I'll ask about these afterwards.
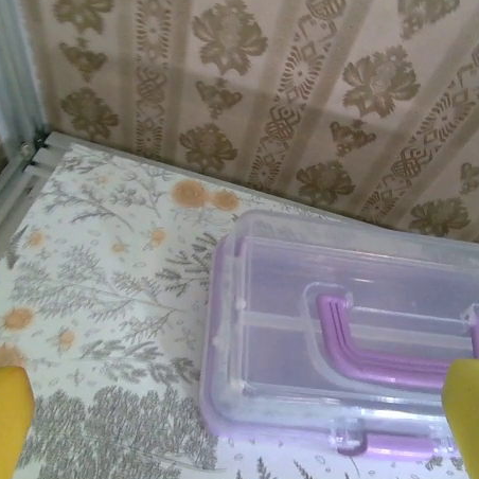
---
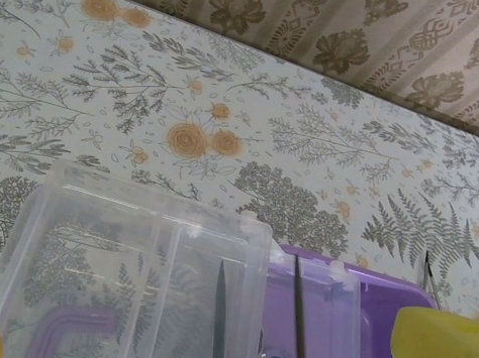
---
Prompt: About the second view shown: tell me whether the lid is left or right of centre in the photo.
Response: left

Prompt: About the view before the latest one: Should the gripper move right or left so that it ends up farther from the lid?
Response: left

